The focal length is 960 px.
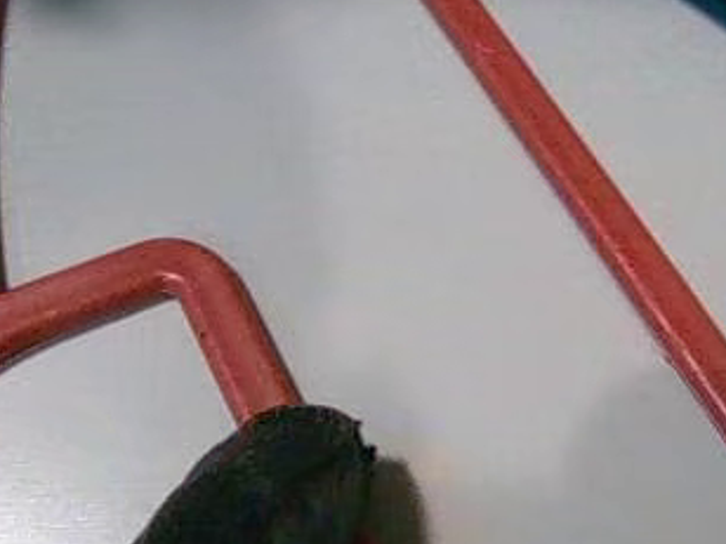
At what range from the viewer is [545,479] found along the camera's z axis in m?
0.107

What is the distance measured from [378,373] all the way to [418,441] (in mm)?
10

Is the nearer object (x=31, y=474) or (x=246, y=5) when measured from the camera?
(x=31, y=474)

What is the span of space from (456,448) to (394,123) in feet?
0.170

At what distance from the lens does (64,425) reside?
0.370ft

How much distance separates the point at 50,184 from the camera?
0.133 meters

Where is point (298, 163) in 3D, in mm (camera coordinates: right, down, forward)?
(-9, -15, 135)

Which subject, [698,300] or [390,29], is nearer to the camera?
[698,300]

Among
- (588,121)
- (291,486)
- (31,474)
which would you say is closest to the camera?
(291,486)

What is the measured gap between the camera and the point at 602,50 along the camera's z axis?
0.149 meters

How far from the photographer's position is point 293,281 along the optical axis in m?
0.123

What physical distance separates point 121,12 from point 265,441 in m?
0.087

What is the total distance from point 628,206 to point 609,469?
3.9cm

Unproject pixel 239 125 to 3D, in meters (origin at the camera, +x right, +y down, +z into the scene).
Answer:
(-0.017, -0.020, 0.139)

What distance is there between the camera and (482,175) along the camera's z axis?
0.133m

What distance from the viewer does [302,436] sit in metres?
0.095

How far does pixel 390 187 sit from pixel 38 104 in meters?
0.052

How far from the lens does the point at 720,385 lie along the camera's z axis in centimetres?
11.0

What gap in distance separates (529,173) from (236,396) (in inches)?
2.06

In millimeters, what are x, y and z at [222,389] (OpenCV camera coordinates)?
(-16, 14, 114)

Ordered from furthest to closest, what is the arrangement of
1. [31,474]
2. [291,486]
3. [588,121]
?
[588,121], [31,474], [291,486]

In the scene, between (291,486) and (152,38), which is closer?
(291,486)

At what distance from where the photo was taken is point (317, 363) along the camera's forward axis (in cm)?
11.7
